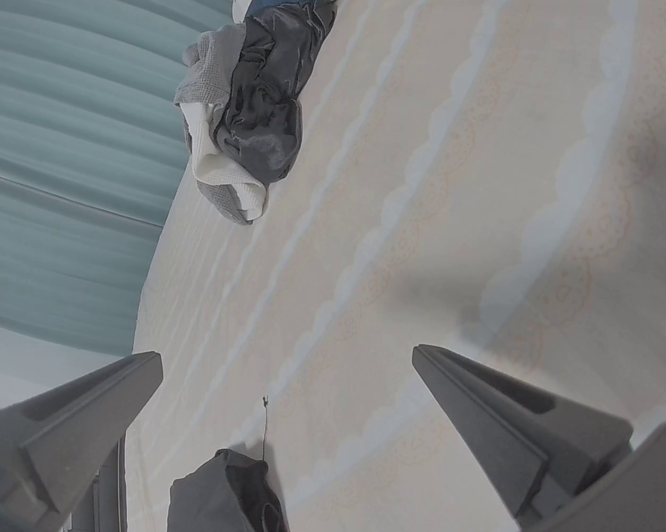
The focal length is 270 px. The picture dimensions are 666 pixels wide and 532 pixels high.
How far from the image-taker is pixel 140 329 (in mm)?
1109

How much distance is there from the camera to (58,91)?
779 millimetres

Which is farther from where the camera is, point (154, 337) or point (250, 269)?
point (154, 337)

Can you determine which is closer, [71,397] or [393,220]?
[71,397]

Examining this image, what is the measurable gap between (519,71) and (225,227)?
385 millimetres

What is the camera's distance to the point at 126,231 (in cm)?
146.9

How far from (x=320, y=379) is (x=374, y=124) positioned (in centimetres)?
17.7

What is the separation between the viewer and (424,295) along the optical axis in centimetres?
13.5

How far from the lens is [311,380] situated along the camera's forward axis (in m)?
0.183

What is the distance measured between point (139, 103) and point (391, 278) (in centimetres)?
160.6

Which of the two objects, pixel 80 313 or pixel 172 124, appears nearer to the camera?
pixel 172 124

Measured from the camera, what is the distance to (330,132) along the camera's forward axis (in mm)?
223

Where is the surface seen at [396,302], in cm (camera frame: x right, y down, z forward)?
(3.3, 1.9, 14.6)

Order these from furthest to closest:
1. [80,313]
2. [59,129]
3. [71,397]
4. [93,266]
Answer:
1. [80,313]
2. [93,266]
3. [59,129]
4. [71,397]

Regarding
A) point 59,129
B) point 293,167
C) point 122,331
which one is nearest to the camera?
point 293,167

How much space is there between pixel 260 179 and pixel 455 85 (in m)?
0.217

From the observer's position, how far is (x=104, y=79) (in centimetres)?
88.0

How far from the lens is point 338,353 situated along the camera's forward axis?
171 mm

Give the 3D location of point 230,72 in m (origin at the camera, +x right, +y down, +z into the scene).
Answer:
(-0.107, -0.211, 0.240)

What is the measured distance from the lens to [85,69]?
2.598 feet

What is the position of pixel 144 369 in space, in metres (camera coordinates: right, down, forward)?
(-0.058, 0.036, 0.074)

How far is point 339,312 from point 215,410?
0.733 feet

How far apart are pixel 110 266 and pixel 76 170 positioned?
74.6 cm
